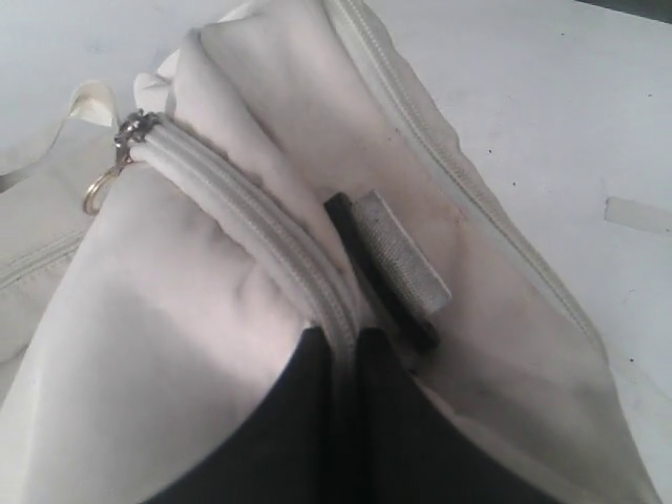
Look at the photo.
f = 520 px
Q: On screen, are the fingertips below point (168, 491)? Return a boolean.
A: False.
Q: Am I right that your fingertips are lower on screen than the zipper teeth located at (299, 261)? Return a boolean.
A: True.
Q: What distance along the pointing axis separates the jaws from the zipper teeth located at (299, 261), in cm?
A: 1.2 cm.
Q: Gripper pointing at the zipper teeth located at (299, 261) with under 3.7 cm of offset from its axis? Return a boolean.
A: true
